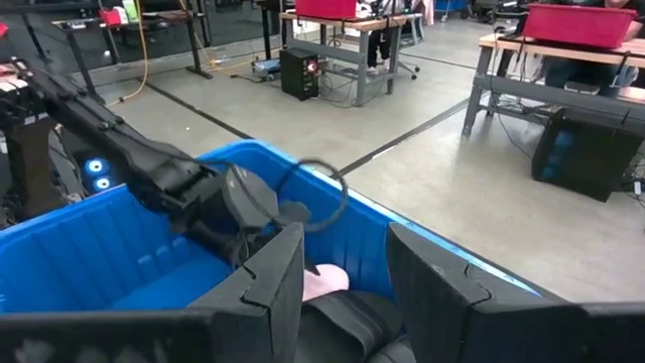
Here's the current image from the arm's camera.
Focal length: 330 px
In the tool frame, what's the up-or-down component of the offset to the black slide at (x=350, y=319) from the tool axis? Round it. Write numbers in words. down: twenty-five centimetres
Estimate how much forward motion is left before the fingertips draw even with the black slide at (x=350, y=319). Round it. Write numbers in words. twenty-three centimetres
